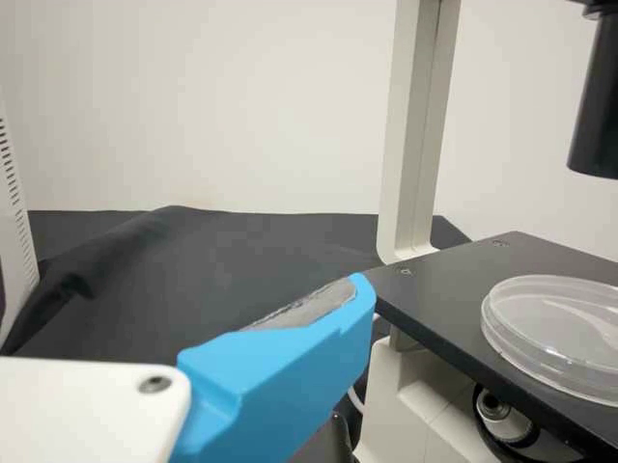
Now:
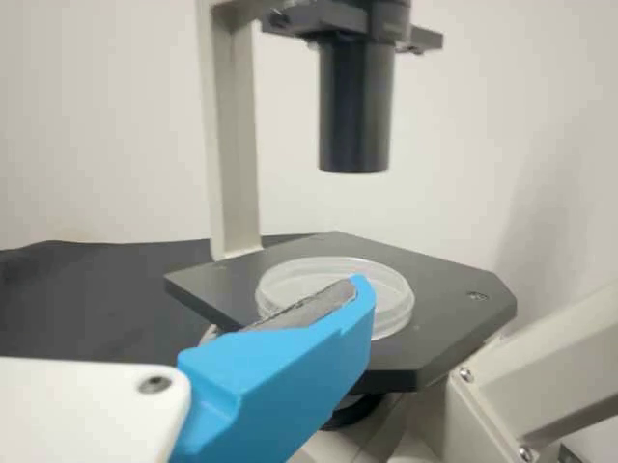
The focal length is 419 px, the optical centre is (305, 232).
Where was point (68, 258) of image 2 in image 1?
[193, 225]
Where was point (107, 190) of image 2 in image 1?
[232, 160]
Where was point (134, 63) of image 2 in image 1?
[274, 30]
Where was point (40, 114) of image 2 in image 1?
[177, 80]
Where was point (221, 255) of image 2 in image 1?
[391, 253]
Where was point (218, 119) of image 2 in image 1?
[410, 99]
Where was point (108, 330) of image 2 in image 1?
[241, 305]
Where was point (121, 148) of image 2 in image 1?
[249, 118]
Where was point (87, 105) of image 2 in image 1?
[222, 73]
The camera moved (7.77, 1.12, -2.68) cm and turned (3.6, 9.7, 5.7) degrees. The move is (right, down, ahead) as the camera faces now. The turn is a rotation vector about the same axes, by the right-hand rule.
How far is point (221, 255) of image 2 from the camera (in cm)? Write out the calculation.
Match in image 1: (391, 253)
Lens distortion: small
Without the rotation = (391, 253) rotated by (-3.6, -9.7, -5.7) degrees = (322, 274)
Parallax in x = 322 - 221 = 101 px
Pixels from centre = 322 - 305 = 17 px
Depth = (focal length * move right - pixels from centre * move ahead) / parallax = (419 * 7.77 - 17 * (-2.68)) / 101 = (3255.63 - (-45.56)) / 101 = 3301.19 / 101 = 32.7 cm
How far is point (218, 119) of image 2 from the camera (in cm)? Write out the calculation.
Match in image 1: (410, 99)
Lens distortion: small
Without the rotation = (410, 99) rotated by (-3.6, -9.7, -5.7) degrees = (324, 124)
Parallax in x = 324 - 218 = 106 px
Pixels from centre = 324 - 305 = 19 px
Depth = (focal length * move right - pixels from centre * move ahead) / parallax = (419 * 7.77 - 19 * (-2.68)) / 106 = (3255.63 - (-50.92)) / 106 = 3306.55 / 106 = 31.2 cm
